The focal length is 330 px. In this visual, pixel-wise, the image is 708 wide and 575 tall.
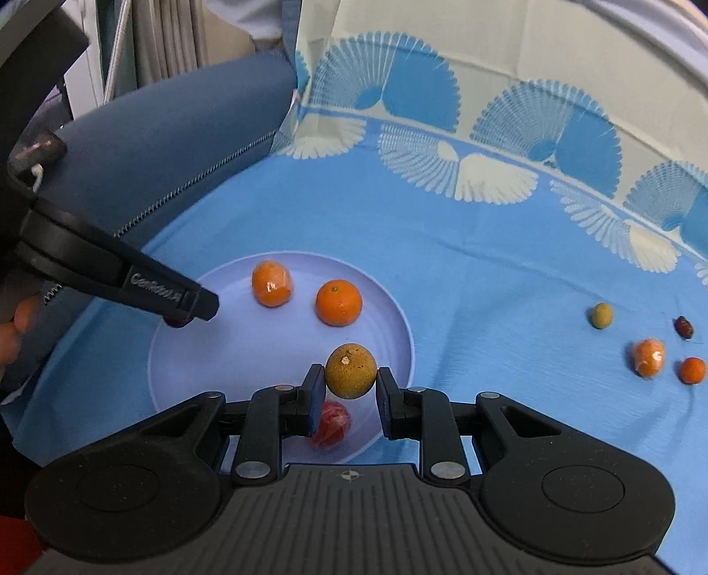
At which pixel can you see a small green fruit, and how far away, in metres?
(601, 315), 0.266 metres

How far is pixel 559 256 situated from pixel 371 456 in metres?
0.319

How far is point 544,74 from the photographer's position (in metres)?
0.368

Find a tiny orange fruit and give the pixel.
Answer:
[691, 370]

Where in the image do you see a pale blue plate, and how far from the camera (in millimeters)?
(190, 354), 238 millimeters

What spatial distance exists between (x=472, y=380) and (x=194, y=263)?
0.286 metres

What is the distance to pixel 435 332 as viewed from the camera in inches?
10.72

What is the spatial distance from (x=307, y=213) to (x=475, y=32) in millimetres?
405

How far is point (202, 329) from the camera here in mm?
255

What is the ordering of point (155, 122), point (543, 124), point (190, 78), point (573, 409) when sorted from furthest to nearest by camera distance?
point (543, 124)
point (190, 78)
point (155, 122)
point (573, 409)

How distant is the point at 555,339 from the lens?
0.263 m

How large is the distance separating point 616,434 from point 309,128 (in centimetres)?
61.6

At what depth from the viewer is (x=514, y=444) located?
62mm

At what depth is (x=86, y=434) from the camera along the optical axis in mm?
184

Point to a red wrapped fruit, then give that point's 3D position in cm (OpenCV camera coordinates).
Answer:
(332, 423), at (-1.2, 7.7, 19.1)

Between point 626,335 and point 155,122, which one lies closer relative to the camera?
point 626,335

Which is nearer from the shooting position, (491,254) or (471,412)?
(471,412)

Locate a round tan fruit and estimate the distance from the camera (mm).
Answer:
(351, 372), 131 mm

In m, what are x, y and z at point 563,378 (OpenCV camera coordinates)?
(0.180, 0.070, 0.236)

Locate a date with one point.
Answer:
(684, 327)

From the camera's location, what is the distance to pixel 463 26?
1.223 ft

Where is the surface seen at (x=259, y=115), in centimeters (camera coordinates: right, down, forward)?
(-14.7, -28.6, 45.0)

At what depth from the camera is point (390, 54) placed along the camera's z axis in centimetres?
43.8
